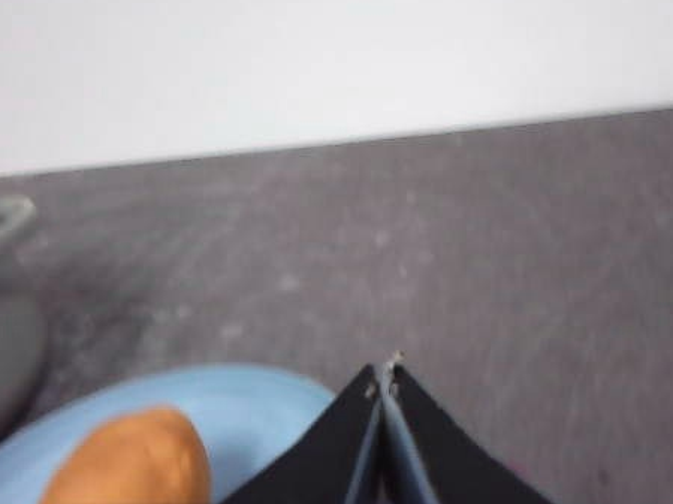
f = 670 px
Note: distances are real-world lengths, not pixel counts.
Query: how far is it the spot at pixel <6, 232> to the spot at pixel <557, 476>
Result: Straight line: 28 cm.
Query: How far does the camera sit from the spot at pixel <557, 476>?
Result: 29 cm from the camera.
Query: Estimate the distance from the camera to the spot at pixel <527, 497>.
Result: Roughly 8 cm.
Query: Camera-to-spot at pixel <51, 299> range?
Result: It's 54 cm away.
Query: Depth estimate for the spot at pixel <506, 109>, please.
Result: It's roughly 73 cm from the lens.
